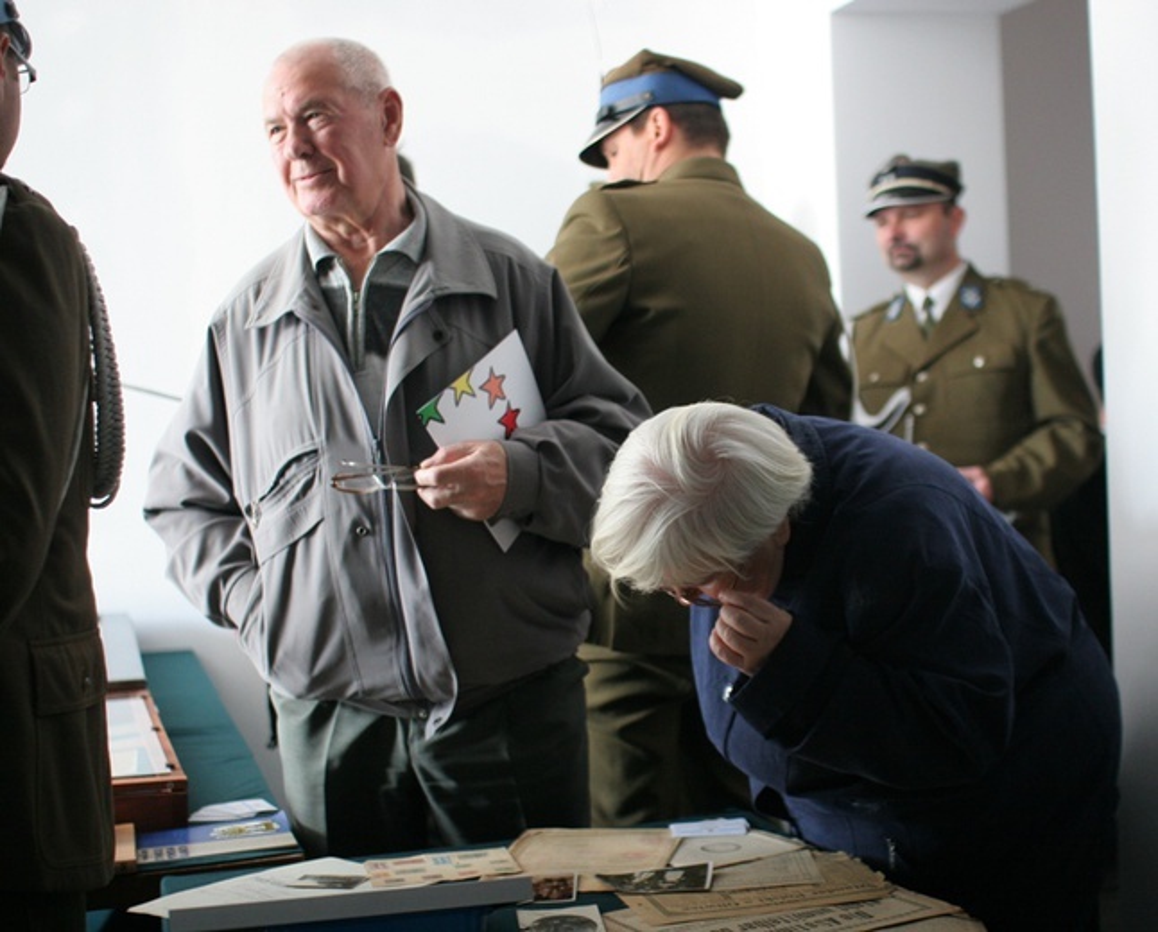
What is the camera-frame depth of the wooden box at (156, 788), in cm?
236.3
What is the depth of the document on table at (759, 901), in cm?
178.9
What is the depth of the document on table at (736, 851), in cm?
200.4
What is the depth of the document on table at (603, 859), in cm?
198.2
